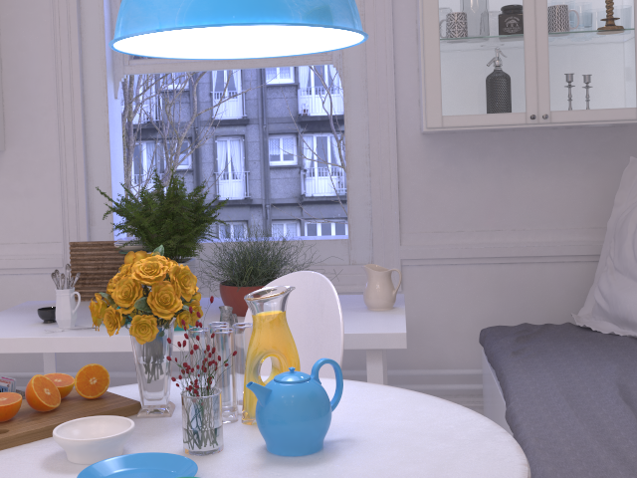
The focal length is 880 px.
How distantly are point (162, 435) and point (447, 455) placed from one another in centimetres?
55

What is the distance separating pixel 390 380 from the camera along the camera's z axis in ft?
12.3

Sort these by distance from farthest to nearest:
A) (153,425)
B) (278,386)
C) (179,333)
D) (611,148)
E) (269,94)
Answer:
(269,94) → (611,148) → (179,333) → (153,425) → (278,386)

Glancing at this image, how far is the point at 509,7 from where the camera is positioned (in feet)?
10.4

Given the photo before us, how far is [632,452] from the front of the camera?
198 cm

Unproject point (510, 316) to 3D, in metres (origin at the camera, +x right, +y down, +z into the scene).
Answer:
(0.78, 0.31, 3.67)

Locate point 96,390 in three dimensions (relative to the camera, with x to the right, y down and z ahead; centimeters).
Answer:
(-48, 33, 191)

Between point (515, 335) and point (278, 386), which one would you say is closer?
point (278, 386)

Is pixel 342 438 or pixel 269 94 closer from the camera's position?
pixel 342 438

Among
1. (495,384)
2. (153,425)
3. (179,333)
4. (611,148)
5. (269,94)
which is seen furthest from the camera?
(269,94)

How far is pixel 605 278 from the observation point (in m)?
3.33

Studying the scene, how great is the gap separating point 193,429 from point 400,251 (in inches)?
84.8

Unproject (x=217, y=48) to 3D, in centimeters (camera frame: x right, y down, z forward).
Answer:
(-25, -48, 217)

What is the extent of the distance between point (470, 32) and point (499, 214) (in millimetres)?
809

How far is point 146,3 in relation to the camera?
5.61 ft

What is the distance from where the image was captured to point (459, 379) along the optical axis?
12.2ft

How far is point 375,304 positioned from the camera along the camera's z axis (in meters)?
3.06

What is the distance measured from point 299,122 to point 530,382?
466 centimetres

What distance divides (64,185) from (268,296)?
2.28 m

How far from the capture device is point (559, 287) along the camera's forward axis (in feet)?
11.9

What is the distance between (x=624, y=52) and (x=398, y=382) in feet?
5.20

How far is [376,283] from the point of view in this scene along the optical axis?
3064 millimetres
